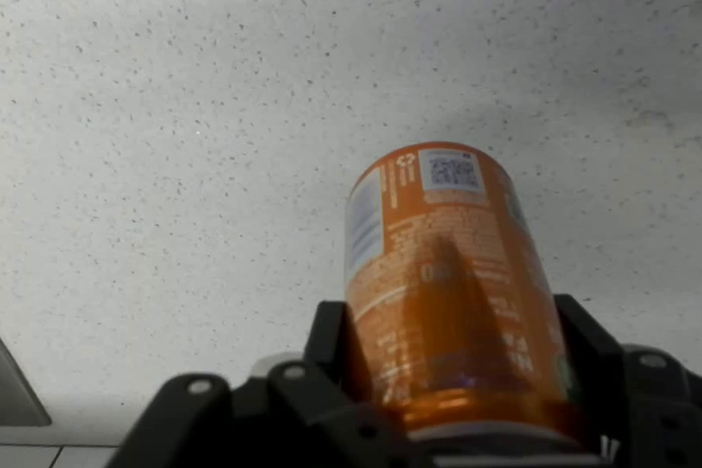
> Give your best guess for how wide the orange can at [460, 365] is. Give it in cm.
5.2
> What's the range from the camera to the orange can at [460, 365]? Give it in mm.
123
